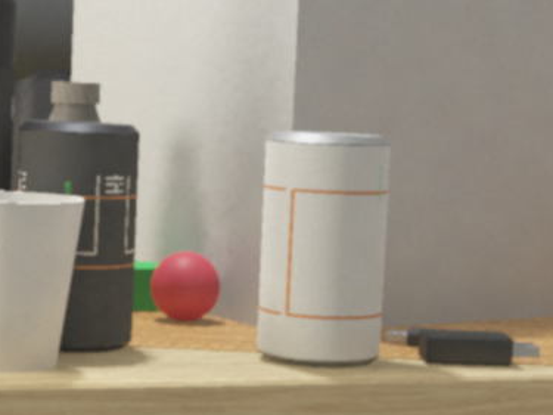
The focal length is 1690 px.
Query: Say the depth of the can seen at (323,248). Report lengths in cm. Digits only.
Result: 88.0
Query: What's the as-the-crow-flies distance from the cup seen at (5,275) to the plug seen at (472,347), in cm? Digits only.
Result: 26.1
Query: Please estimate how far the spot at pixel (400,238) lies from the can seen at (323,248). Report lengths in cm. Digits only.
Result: 18.7
